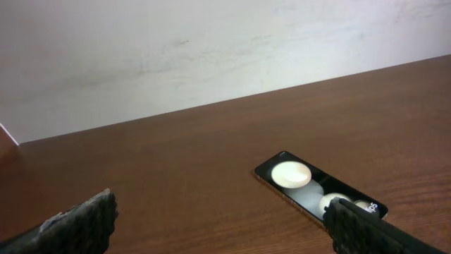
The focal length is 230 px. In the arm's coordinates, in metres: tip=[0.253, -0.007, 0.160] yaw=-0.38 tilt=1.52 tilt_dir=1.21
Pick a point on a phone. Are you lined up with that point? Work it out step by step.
Phone: pixel (304, 184)
Going straight down, the gripper lands: below the image
Offset right in the image ~ 0.078 m
Offset up in the image ~ 0.173 m
Image right, in the arm's axes = (cos(yaw), sin(yaw)) = (cos(-0.38), sin(-0.38)) = (0.929, -0.371)
Image up, in the arm's axes = (-sin(yaw), cos(yaw)) = (0.371, 0.929)
Move = offset right * image right + offset up * image up = 0.078 * (0.929, -0.371) + 0.173 * (0.371, 0.929) = (0.137, 0.132) m
New position = tip + move = (0.253, -0.007) + (0.137, 0.132) = (0.390, 0.125) m
Length of the move = sqrt(0.137**2 + 0.132**2) = 0.190 m
Lined up (within 0.02 m)? 0.190 >= 0.02, so no
